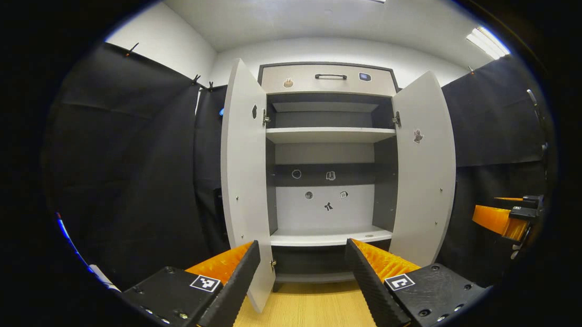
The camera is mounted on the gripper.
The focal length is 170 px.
Q: Okay, how far behind pixel x=231, y=74 does pixel x=303, y=211 sit, in centimeters? No need to be exact.
A: 49 cm.
Q: Which would the camera see as farther away: pixel x=408, y=74 or pixel x=203, y=119?
A: Pixel x=408, y=74.
Q: Pixel x=303, y=211 and pixel x=430, y=136: distance, in centimeters? No need to be exact.
A: 66 cm.
Q: Tell me the distance between the camera and pixel x=287, y=267. I need it in centimeters. No need to be exact.
A: 57 cm.
Q: What's the range from the camera to pixel x=430, y=136, in centimeters? No need to be exact.
A: 31 cm.
Q: Please tell me the depth of pixel x=169, y=117 as seen from the camera. I need it in centimeters. No need to be exact.
A: 76 cm.
